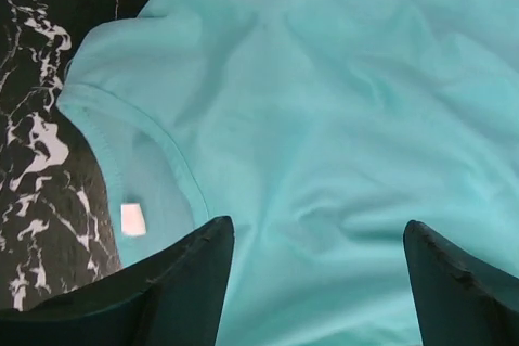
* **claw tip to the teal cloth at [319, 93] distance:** 21 centimetres.
